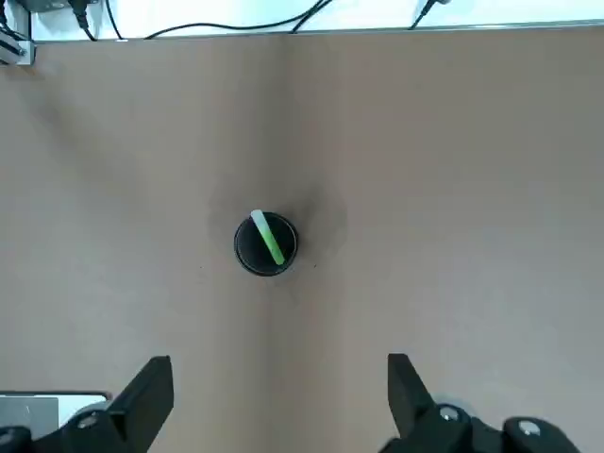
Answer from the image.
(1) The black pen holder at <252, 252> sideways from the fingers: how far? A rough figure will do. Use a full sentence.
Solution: The TCP must translate sideways to align with the black pen holder at <252, 252>, by 6 cm left.
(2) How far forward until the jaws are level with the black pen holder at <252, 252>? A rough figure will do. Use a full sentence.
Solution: Moving straight along its axis, the tool tip reaches the level of the black pen holder at <252, 252> after 36 cm.
